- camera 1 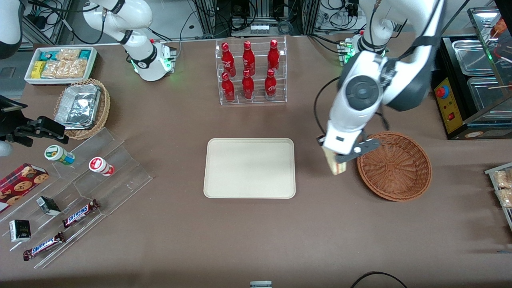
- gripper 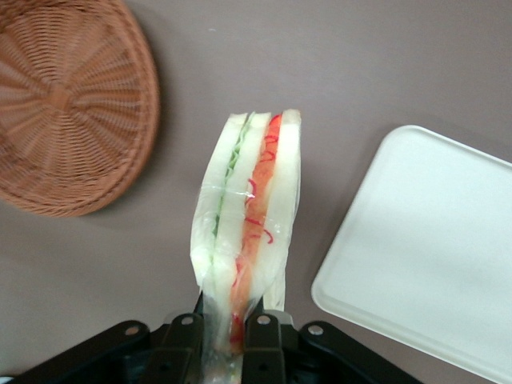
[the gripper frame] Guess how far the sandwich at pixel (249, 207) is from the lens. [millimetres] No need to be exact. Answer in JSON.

{"value_mm": 147}

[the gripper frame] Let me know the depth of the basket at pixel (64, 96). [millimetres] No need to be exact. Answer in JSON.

{"value_mm": 396}

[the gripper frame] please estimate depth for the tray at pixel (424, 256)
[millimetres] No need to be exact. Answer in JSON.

{"value_mm": 399}

